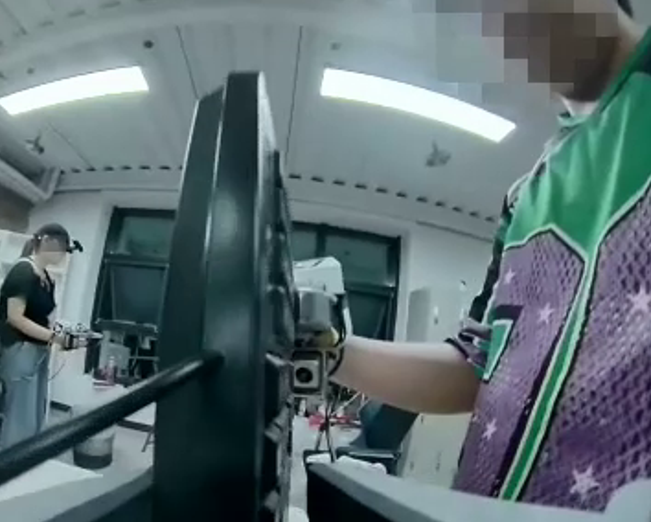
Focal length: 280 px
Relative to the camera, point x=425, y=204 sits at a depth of 3.40m.
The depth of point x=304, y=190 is 3.10m.
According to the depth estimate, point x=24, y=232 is 2.24m from the camera.
